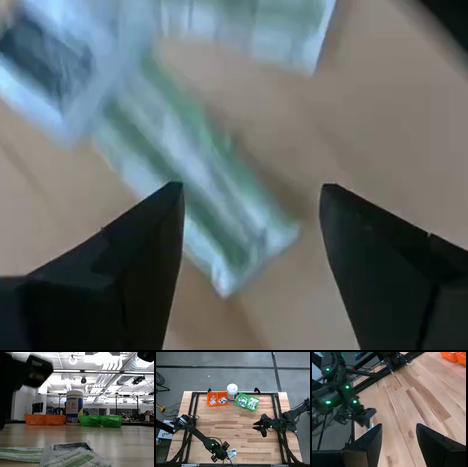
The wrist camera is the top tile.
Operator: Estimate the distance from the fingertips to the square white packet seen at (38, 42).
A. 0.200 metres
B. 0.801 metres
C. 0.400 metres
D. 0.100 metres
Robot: D
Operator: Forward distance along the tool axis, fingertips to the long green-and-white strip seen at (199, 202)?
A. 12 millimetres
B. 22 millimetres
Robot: B
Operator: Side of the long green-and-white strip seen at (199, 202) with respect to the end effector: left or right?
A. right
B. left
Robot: B
